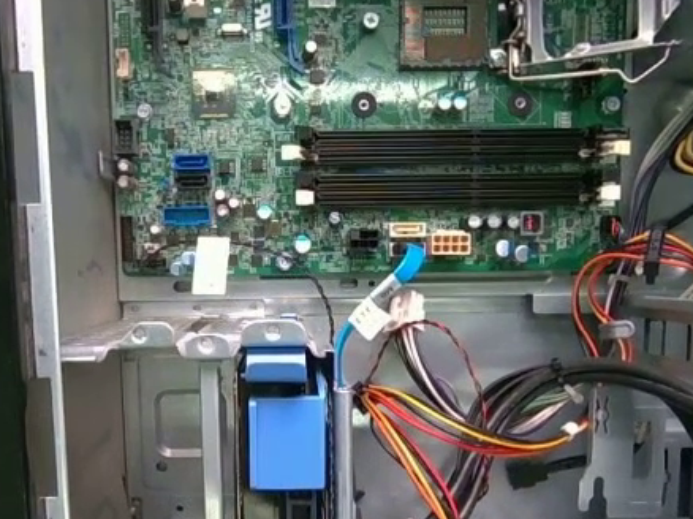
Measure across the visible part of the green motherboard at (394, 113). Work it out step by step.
True size ≈ 24.3 cm
Opposite edges: (114, 113), (621, 113)
Size in pixels = 621 − 114 = 507 px
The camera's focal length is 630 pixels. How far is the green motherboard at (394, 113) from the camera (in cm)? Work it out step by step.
Distance = focal length × true size ÷ size in pixels = 630 × 24.3 ÷ 507 = 30.2 cm
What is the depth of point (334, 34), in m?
0.296
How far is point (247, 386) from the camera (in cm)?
17.4
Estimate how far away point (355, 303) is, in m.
0.320
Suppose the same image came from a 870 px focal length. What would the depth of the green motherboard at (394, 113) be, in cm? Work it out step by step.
Distance = focal length × true size ÷ size in pixels = 870 × 24.3 ÷ 507 = 41.7 cm
